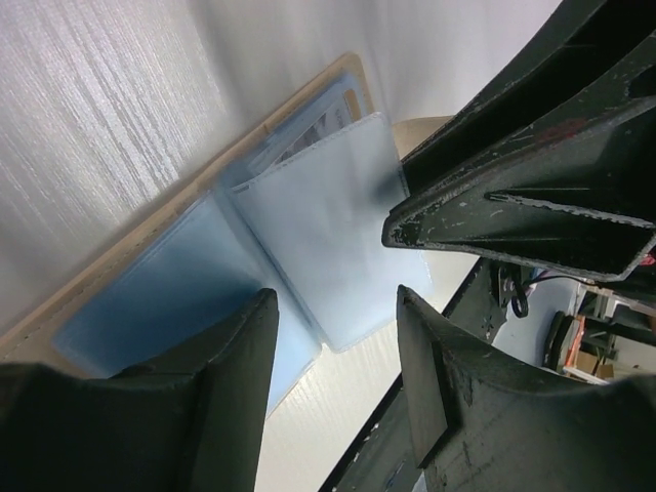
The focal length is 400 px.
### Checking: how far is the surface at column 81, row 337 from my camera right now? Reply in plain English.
From the viewpoint of this photo, the surface at column 81, row 337 is 10.6 centimeters away.

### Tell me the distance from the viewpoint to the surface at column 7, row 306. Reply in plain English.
In camera coordinates, the surface at column 7, row 306 has a depth of 9.5 centimeters.

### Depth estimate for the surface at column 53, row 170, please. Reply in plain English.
From where the picture was taken, the surface at column 53, row 170 is about 9.5 centimeters away.

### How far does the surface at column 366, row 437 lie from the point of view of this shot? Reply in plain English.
In this image, the depth of the surface at column 366, row 437 is roughly 25.9 centimeters.

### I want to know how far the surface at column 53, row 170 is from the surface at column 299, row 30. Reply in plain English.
Going straight from the surface at column 53, row 170 to the surface at column 299, row 30 covers 9.3 centimeters.

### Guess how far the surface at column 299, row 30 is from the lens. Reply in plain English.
The surface at column 299, row 30 has a depth from the camera of 14.1 centimeters.

